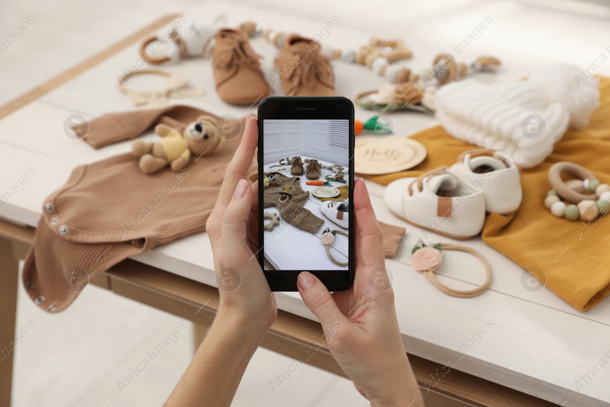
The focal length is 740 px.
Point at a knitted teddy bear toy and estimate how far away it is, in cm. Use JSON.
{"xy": [177, 144], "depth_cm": 81.5}
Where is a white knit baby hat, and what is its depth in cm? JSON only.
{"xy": [518, 111], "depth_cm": 79.0}
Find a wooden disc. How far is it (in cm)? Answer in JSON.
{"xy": [387, 155], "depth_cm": 83.5}
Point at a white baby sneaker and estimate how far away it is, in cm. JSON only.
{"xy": [439, 204], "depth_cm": 72.1}
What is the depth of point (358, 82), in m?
1.003
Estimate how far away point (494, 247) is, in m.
0.721
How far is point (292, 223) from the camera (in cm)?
61.9
